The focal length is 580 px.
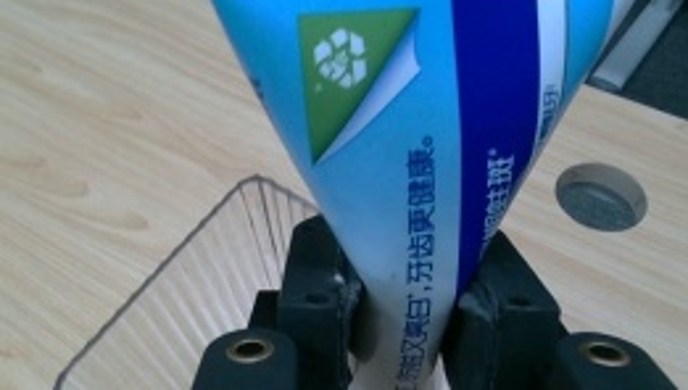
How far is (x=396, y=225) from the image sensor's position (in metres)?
0.073

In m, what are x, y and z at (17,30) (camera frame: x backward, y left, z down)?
(-0.443, 0.247, -0.124)

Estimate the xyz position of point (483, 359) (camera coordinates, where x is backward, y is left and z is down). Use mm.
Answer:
(-76, -19, 22)

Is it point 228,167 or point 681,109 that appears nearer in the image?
point 228,167

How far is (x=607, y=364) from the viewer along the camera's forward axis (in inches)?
2.70

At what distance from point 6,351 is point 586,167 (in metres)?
0.327

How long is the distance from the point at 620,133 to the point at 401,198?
12.75 inches

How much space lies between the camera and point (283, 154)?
13.85 inches

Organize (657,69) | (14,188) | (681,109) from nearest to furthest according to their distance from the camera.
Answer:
1. (14,188)
2. (681,109)
3. (657,69)

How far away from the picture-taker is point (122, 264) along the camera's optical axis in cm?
30.6

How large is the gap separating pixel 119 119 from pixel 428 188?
0.347m

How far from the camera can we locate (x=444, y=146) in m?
0.067

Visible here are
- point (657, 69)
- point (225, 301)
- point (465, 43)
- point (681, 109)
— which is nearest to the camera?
point (465, 43)

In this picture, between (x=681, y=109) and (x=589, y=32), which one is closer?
(x=589, y=32)

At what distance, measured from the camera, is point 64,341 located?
10.98 inches

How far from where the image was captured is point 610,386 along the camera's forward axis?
0.211 ft

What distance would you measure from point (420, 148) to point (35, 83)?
1.343 ft

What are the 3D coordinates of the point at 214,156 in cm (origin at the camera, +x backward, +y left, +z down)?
(-35.3, 7.8, -2.3)

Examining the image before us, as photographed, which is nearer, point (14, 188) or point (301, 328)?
point (301, 328)

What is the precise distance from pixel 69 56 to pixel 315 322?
1.354 ft

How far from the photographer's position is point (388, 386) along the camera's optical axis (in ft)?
0.292

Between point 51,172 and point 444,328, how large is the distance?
32.9 cm

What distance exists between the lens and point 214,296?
7.74 inches
